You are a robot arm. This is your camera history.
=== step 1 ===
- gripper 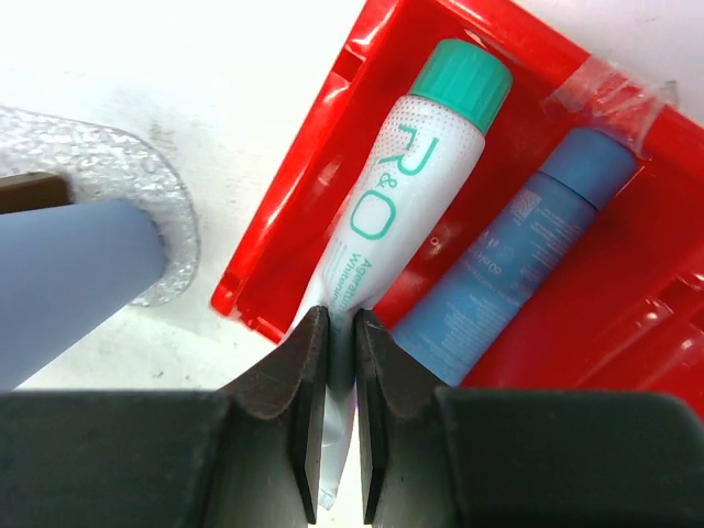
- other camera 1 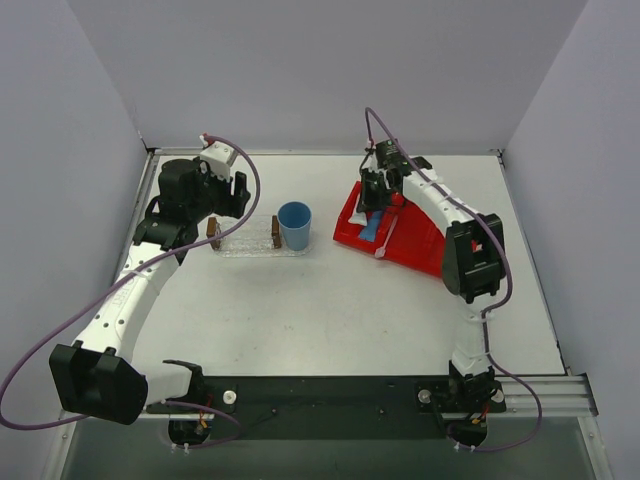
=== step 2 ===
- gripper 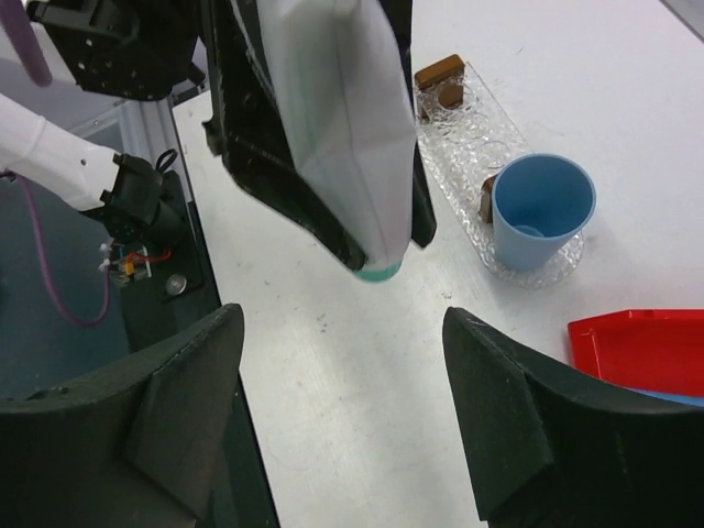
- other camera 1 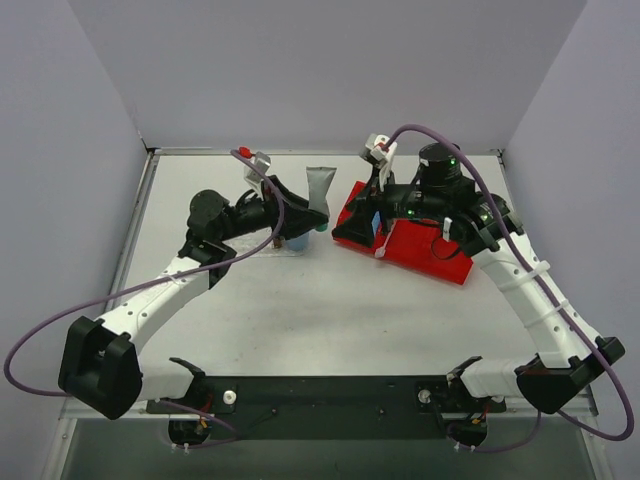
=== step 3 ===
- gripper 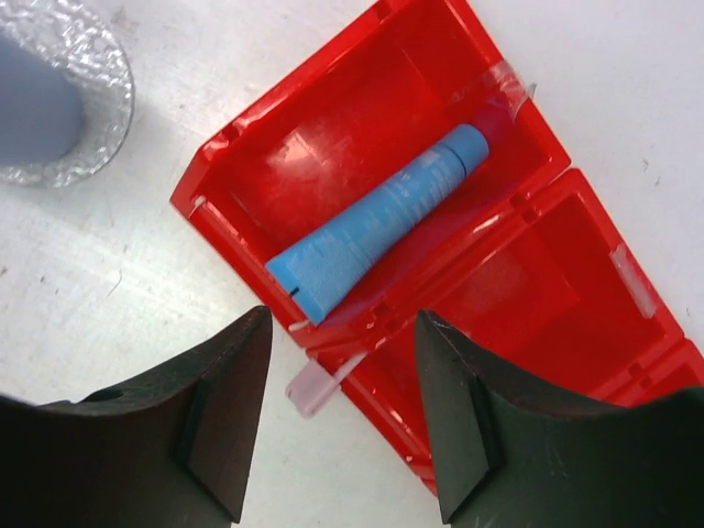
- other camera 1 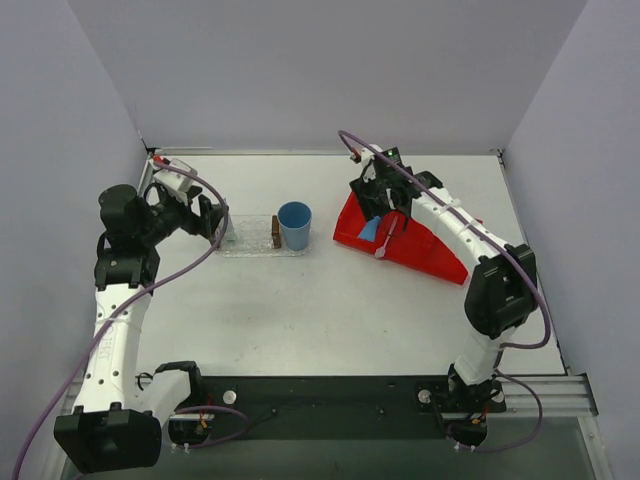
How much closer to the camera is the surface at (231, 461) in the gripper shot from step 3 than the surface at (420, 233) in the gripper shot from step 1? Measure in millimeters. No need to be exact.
35mm
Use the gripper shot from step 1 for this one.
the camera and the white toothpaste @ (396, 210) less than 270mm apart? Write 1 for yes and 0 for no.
1
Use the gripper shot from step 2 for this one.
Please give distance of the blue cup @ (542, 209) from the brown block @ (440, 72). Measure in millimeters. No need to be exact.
205mm
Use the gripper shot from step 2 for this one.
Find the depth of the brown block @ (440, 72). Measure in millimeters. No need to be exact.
517mm
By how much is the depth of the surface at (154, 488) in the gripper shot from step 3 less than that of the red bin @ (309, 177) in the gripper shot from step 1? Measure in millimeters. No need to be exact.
81mm
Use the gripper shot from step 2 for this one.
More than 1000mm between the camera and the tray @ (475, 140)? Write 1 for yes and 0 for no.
0
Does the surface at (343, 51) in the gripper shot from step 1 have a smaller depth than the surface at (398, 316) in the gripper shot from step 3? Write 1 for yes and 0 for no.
1
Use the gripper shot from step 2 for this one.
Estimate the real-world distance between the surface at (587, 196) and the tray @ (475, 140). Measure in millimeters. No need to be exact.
214mm
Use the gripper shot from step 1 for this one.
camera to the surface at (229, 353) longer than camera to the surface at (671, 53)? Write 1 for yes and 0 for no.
1
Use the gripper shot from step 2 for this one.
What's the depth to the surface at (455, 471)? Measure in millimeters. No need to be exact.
442mm
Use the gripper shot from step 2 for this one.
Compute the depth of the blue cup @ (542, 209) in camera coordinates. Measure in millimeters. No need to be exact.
467mm
